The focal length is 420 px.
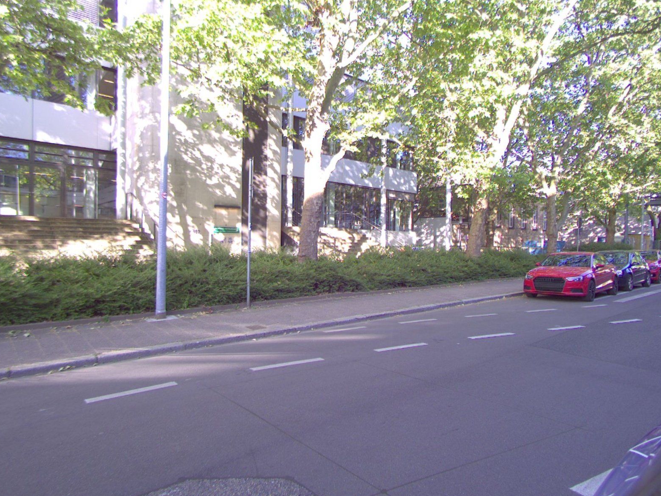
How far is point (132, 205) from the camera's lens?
1645cm

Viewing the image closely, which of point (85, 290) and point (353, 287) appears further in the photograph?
point (353, 287)

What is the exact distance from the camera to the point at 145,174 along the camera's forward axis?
16106 mm

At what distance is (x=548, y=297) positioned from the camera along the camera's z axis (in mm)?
13202

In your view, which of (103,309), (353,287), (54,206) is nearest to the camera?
(103,309)

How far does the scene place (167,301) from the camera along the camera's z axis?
26.7 ft

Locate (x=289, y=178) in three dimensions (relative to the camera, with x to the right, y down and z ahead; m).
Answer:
(-2.10, -3.42, 21.32)

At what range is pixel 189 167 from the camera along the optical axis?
16.6 meters

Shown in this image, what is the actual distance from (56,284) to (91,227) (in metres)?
7.58

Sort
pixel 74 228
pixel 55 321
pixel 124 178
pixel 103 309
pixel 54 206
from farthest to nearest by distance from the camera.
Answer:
pixel 54 206 > pixel 124 178 > pixel 74 228 > pixel 103 309 > pixel 55 321

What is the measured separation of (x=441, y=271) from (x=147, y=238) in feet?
34.8

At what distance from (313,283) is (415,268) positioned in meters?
4.89

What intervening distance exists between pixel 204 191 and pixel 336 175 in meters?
13.3

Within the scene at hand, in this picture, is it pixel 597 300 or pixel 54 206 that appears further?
pixel 54 206

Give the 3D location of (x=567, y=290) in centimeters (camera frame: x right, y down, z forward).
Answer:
(674, 117, 1243)

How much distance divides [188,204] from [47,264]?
29.8 ft

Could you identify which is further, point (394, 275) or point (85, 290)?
point (394, 275)

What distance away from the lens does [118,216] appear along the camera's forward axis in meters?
15.7

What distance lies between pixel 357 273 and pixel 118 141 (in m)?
10.6

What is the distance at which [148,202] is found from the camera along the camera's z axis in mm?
16120

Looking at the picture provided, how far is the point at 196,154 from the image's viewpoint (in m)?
16.8

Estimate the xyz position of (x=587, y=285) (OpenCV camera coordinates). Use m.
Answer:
(7.26, 1.02, 12.35)

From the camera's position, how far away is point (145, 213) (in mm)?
16180
